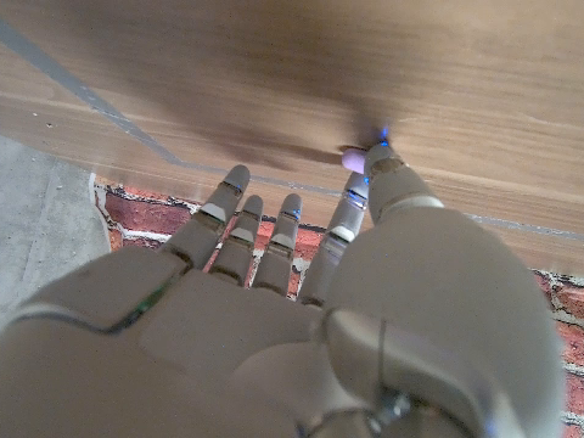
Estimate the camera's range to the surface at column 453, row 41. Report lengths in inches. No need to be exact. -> I'd say 3 in.
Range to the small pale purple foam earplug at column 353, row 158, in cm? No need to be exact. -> About 14 cm.
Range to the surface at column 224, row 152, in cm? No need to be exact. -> Looks like 21 cm.
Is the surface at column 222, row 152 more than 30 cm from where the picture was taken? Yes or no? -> No.
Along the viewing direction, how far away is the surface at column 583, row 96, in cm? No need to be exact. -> Estimated at 8 cm.
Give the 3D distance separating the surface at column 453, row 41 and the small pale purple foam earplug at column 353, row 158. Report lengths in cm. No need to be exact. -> Roughly 7 cm.
